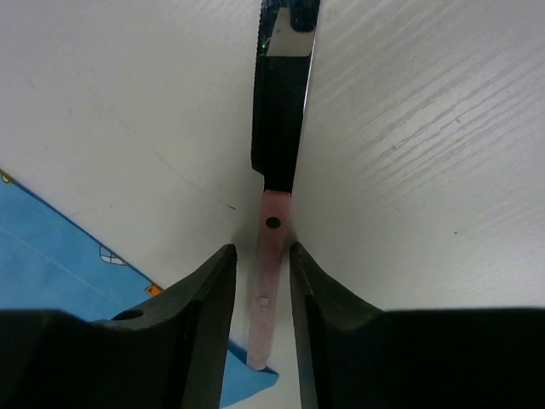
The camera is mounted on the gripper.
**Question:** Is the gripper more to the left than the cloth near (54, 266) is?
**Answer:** No

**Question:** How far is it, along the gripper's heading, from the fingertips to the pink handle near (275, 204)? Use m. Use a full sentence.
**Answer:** Along where the gripper points, the separation between its tips and the pink handle near (275, 204) is 0.006 m.

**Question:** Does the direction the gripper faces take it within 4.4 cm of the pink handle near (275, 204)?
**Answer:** Yes

